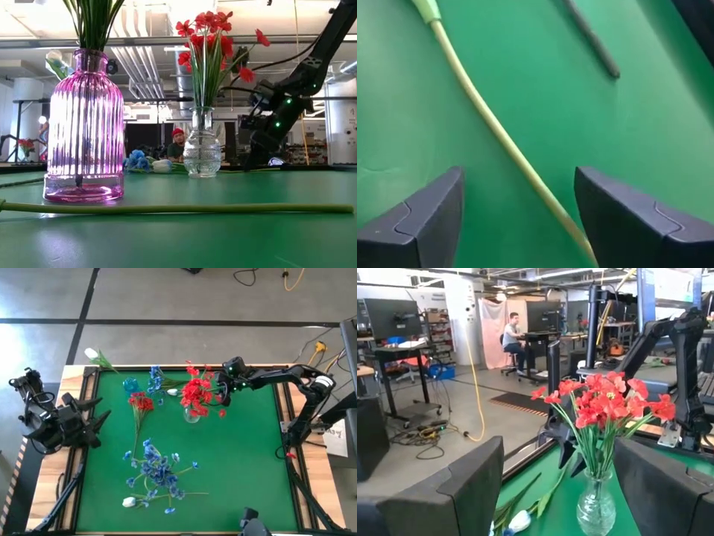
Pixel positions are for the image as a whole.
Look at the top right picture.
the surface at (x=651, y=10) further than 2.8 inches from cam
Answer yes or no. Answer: yes
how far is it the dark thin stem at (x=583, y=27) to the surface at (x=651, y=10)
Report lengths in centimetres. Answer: 4.1 centimetres
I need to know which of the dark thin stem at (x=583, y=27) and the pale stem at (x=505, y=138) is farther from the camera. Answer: the dark thin stem
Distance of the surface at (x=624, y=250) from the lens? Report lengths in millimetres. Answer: 76 millimetres
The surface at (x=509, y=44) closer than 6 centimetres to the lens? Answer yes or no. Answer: no
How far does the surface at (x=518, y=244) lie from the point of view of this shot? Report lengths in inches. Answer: 4.4 inches
